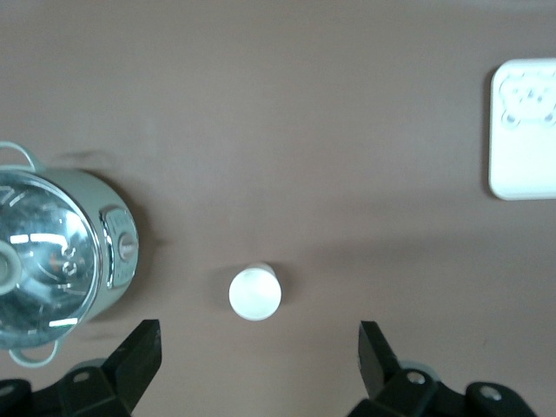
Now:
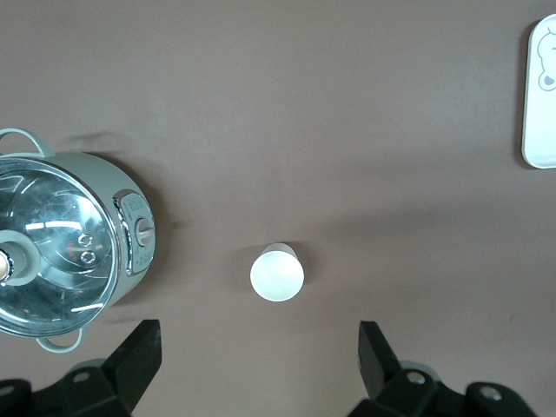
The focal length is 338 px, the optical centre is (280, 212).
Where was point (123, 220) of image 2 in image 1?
[108, 234]
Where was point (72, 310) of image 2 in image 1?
[49, 323]
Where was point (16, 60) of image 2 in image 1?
[15, 80]
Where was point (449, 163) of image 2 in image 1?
[422, 192]
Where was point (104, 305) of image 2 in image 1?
[82, 318]
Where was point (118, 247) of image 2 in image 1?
[100, 260]
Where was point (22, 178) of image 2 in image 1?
[11, 190]
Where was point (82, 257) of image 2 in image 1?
[64, 268]
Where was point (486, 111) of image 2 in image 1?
[455, 145]
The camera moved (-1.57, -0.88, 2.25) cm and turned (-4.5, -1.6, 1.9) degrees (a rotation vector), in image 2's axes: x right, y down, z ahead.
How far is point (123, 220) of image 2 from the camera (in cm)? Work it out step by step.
In image 1: (108, 234)
Lens distortion: small
With the camera's turn undone = (108, 234) rotated by (4.5, 1.6, -1.9) degrees = (121, 213)
Disparity in y = 213 − 220 = -7 px, too small to triangulate
Estimated depth ≈ 44.3 cm
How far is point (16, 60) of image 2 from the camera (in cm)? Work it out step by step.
In image 1: (15, 80)
Lens distortion: small
With the camera's turn undone = (15, 80) rotated by (4.5, 1.6, -1.9) degrees = (17, 61)
Disparity in x = 17 − 16 = 1 px, too small to triangulate
Estimated depth ≈ 52.1 cm
